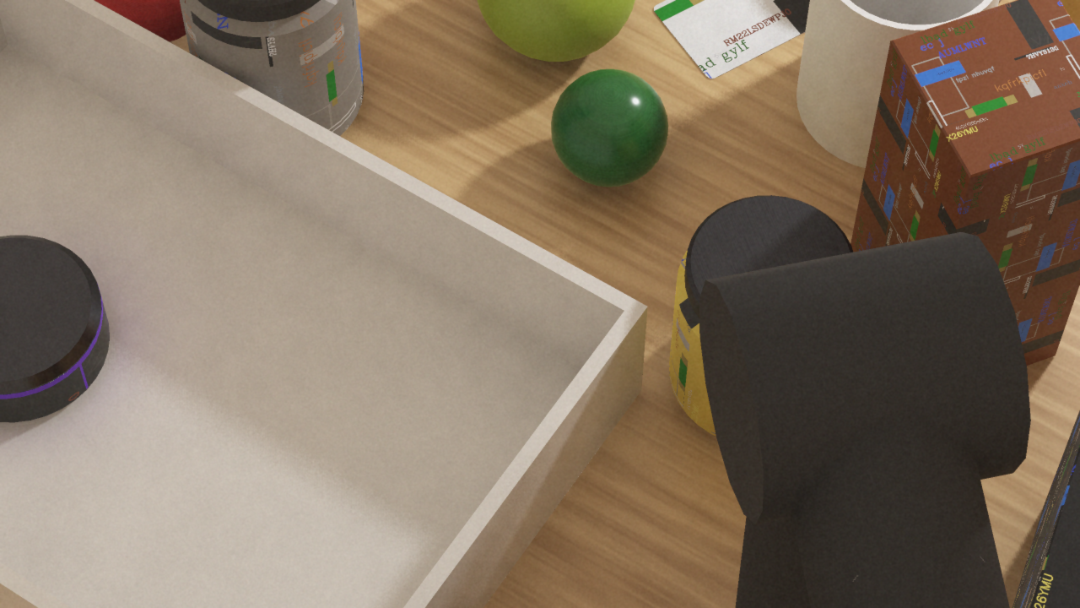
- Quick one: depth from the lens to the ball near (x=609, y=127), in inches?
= 47.2
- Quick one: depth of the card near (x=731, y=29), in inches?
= 50.9
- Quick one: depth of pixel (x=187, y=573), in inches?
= 44.6
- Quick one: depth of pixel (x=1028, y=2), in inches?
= 41.9
